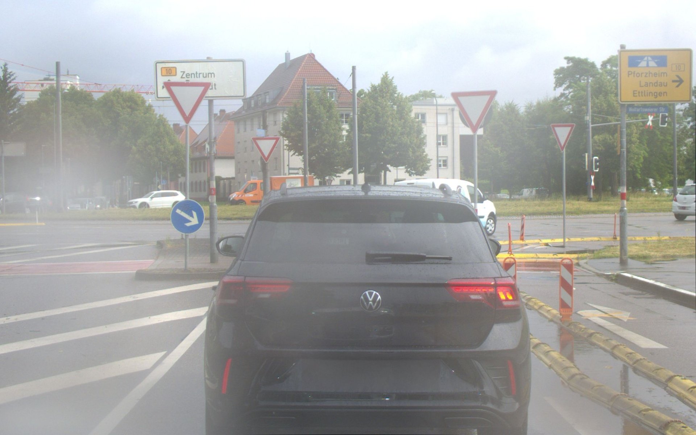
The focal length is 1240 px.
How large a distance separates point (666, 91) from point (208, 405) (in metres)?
20.7

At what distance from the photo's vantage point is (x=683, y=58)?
2531 cm

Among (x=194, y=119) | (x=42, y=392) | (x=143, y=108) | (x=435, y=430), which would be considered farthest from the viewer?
(x=143, y=108)

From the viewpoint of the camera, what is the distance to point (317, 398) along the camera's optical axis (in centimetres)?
619

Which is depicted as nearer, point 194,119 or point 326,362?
point 326,362

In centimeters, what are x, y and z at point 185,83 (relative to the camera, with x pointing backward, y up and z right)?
(-2117, 220, -273)

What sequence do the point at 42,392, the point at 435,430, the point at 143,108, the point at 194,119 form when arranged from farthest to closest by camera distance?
the point at 143,108
the point at 194,119
the point at 42,392
the point at 435,430

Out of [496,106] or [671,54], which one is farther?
[671,54]

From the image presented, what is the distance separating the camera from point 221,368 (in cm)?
625

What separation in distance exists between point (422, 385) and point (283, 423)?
0.72 meters

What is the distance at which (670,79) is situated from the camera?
25.3 metres

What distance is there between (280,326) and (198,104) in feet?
50.3

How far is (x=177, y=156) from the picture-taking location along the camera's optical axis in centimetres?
2117

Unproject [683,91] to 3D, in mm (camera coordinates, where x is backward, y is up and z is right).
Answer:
(-25351, 2473, 6898)

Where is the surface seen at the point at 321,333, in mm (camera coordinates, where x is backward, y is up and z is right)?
(-6296, -606, -122)

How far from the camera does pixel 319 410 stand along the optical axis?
242 inches

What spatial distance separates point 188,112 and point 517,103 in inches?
222

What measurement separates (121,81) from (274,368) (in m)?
19.6

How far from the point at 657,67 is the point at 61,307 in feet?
45.9

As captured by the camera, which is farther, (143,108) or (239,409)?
(143,108)

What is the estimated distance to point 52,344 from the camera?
12562mm

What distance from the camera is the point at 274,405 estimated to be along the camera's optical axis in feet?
20.4

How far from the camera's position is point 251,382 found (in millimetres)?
6293
